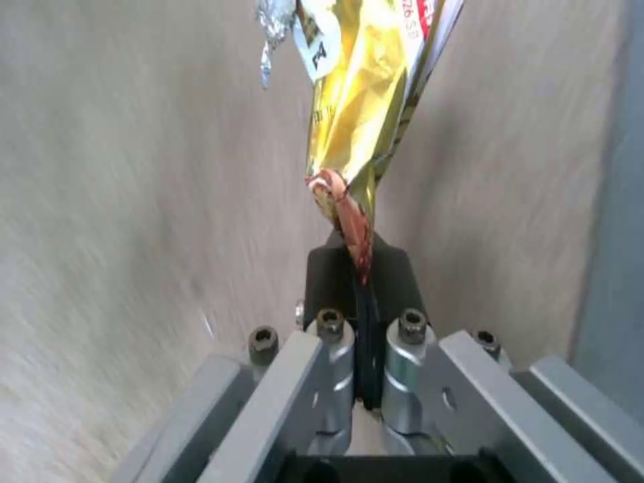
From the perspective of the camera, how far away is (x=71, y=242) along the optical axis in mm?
231

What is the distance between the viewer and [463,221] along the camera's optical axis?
249 mm

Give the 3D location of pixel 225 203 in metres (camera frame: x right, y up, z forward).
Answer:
(-0.071, 0.020, 0.241)

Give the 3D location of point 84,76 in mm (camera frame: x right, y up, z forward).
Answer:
(-182, 94, 248)

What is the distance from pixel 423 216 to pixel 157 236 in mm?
196

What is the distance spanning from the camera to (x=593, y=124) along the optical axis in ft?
0.721

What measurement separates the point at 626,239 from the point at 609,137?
0.057m

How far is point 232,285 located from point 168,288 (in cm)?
4.5

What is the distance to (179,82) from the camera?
0.251 meters

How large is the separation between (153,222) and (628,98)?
315mm

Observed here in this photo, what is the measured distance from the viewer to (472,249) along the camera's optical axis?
0.246 metres

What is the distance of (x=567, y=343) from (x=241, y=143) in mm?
246

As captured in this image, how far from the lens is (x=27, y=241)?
230 millimetres

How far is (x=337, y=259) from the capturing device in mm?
121

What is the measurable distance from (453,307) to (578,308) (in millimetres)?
75

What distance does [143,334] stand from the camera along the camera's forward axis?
225 millimetres

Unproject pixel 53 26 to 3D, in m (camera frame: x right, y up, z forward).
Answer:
(-0.209, 0.124, 0.253)

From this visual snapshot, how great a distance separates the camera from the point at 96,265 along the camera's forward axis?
0.230m
